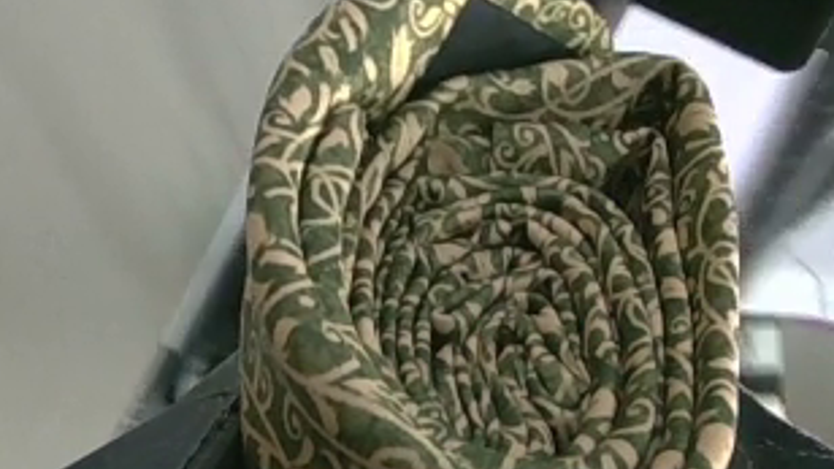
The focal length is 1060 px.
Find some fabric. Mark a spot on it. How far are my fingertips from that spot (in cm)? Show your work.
Where the fingertips would meet: at (470, 349), depth ~ 14.9 cm
Fabric: at (488, 345), depth ~ 11.6 cm
Forward = object depth - fingertip depth = 11.6 - 14.9 = -3.3 cm
Right of the fingertips ~ 0.2 cm
Down from the fingertips ~ -0.5 cm
Total distance = sqrt(forward**2 + right**2 + down**2) = sqrt((-3.3)**2 + 0.2**2 + (-0.5)**2) = 3.3 cm
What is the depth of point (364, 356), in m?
0.09
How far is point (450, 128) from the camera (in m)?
0.13
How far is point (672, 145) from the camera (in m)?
0.13
